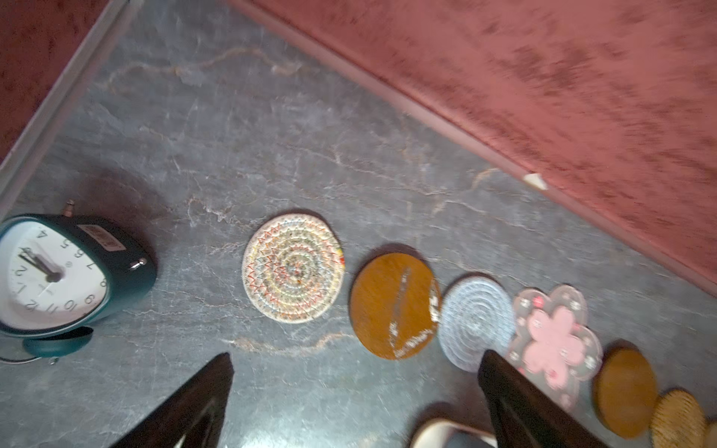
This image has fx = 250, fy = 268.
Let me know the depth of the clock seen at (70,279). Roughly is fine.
Approx. 7 in.
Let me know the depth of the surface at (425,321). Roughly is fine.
Approx. 11 in.
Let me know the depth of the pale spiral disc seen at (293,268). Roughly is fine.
Approx. 11 in.
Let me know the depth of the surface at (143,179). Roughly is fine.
Approx. 10 in.
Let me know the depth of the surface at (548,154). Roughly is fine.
Approx. 13 in.
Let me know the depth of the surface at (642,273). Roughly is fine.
Approx. 15 in.
